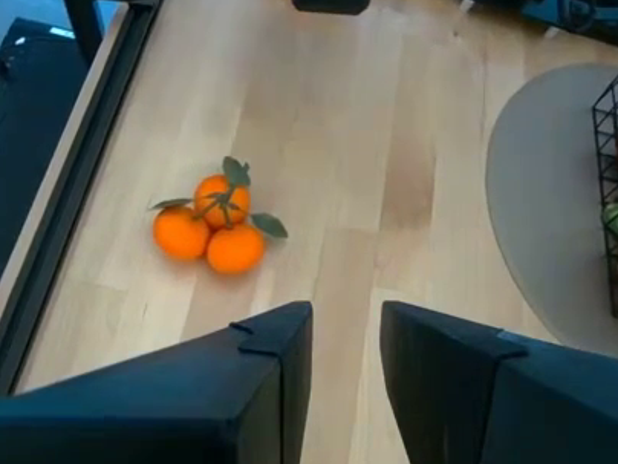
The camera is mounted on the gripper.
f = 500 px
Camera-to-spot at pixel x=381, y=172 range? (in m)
Roughly 0.469m
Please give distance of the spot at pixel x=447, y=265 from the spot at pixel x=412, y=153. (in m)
Roughly 0.116m
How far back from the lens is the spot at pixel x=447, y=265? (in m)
Roughly 0.443m
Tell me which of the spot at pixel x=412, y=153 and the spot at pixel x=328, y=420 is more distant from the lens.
The spot at pixel x=412, y=153
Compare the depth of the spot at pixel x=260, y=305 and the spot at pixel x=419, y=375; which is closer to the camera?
The spot at pixel x=419, y=375
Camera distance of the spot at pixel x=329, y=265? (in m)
Roughly 0.420m
